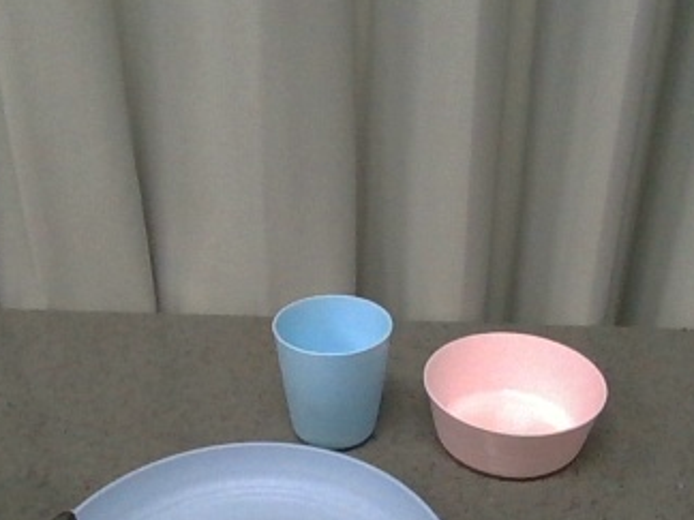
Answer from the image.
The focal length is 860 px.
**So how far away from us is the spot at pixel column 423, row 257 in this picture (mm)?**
Maybe 719 mm.

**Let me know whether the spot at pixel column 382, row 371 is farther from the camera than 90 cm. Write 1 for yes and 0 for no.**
0

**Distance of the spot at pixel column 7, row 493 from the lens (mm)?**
The depth is 523 mm.

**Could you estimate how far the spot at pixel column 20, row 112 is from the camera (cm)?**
Looks like 65.4 cm.

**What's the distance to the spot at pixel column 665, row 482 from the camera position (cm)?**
Close to 52.8 cm.

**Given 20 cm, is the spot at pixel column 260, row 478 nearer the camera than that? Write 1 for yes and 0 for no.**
0

